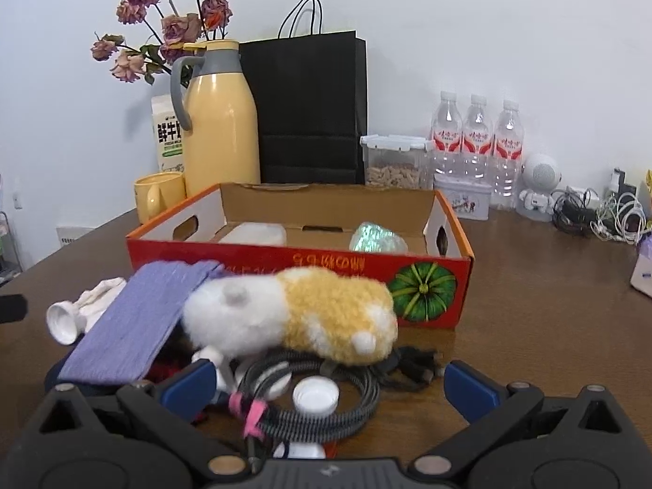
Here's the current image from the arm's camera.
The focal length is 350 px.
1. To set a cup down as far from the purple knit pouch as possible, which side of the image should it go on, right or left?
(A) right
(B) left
A
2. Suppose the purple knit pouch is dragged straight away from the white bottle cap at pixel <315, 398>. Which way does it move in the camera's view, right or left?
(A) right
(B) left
B
